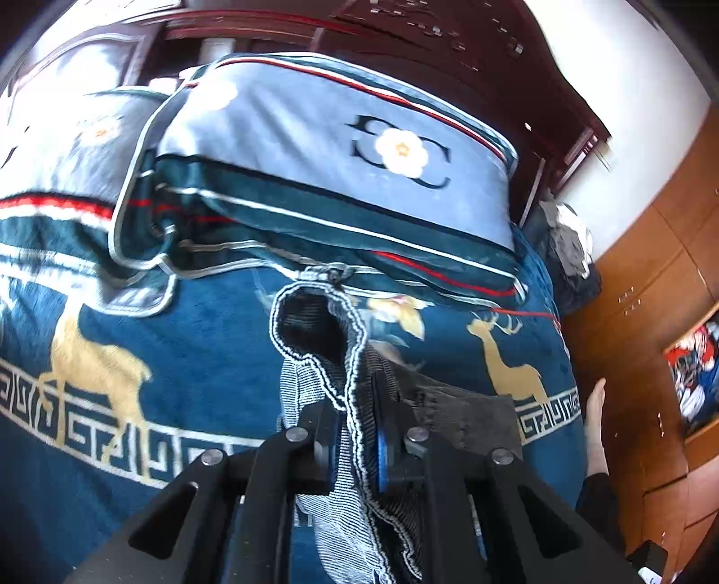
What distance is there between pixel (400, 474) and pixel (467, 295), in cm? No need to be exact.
Roughly 41 centimetres in a straight line.
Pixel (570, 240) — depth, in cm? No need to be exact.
The camera is 65 centimetres from pixel (570, 240).
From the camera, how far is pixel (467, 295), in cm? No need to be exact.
It's roughly 43 centimetres from the lens.
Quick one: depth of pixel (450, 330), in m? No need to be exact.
It's 0.38 metres away.
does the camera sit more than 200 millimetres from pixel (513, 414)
yep
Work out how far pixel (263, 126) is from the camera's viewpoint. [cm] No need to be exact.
Around 29 centimetres.
